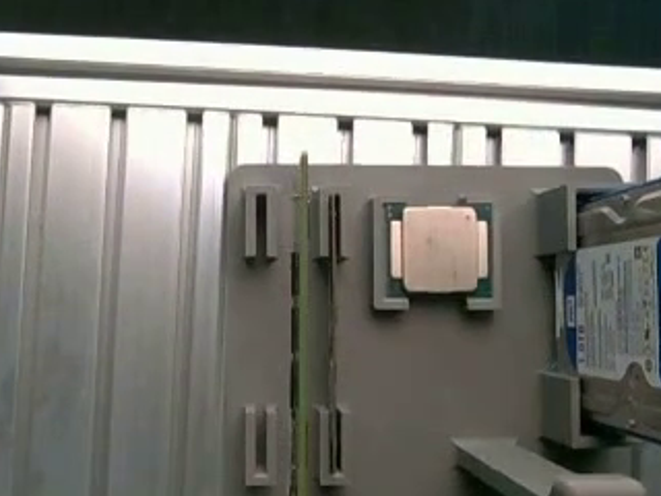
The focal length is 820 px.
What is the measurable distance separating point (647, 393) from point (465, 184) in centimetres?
14.5

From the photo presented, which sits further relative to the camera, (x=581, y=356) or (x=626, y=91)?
(x=626, y=91)

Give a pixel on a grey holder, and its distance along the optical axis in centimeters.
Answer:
(407, 399), 41.4 centimeters

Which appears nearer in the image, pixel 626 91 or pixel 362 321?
pixel 362 321

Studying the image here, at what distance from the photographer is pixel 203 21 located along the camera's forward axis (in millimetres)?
1270

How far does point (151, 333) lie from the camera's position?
41.2 centimetres

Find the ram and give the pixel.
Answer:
[304,358]

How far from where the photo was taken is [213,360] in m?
0.414

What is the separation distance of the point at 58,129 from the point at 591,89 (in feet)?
0.931

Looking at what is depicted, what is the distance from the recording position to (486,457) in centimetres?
38.2

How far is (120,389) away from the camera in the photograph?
40.7 centimetres

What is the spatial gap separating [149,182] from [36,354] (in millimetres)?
106

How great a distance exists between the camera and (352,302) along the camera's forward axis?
0.414 metres

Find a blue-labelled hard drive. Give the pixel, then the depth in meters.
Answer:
[657, 317], 0.325 meters

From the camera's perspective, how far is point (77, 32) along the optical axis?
1.239 meters

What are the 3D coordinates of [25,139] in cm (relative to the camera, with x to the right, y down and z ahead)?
(-15.9, -5.7, 41.3)

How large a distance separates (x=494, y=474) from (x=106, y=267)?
21.3cm

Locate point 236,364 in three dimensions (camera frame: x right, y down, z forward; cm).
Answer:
(-4.8, 5.9, 40.7)

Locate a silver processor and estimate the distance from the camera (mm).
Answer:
(443, 251), 410 mm

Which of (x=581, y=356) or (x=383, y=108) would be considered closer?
(x=581, y=356)

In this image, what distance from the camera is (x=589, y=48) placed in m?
1.359
